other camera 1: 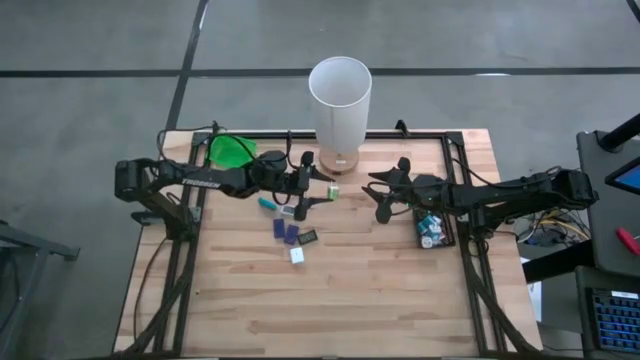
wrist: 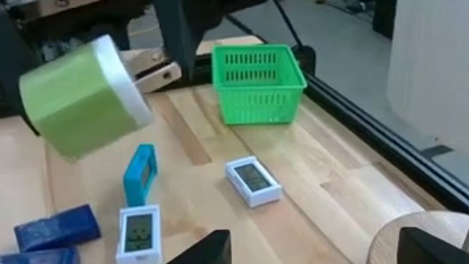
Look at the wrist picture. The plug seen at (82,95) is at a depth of 5 in.
